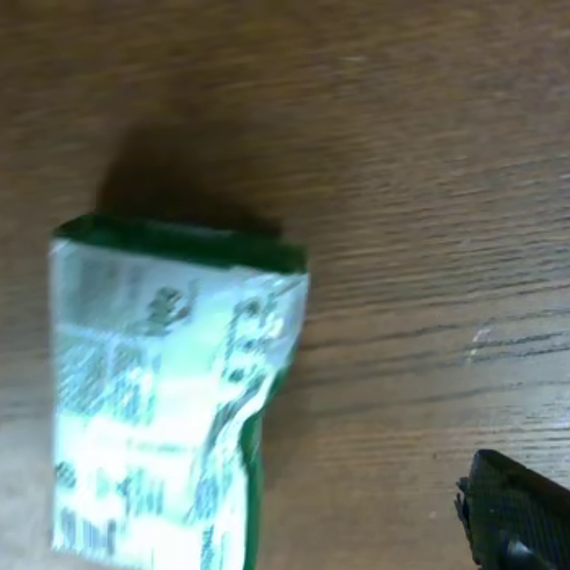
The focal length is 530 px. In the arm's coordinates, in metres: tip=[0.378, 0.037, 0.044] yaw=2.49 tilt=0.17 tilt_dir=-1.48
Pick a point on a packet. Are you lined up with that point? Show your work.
Packet: pixel (173, 399)
Where the gripper would land: (222, 414)
Error right in the image ≈ -0.011 m
Error up in the image ≈ 0.003 m
Image right, in the arm's axes = (cos(yaw), sin(yaw)) = (cos(2.49), sin(2.49)) = (-0.795, 0.606)
Image up, in the arm's axes = (-sin(yaw), cos(yaw)) = (-0.606, -0.795)
Move = error right × image right + error up × image up = -0.011 × (-0.795, 0.606) + 0.003 × (-0.606, -0.795) = (0.007, -0.009) m
Goal = tip + move = (0.378, 0.037) + (0.007, -0.009) = (0.385, 0.028) m
Distance to move = √(0.007² + (-0.009)²) = 0.011 m
Lined up (within 0.02 m)? 0.011 < 0.02, so yes
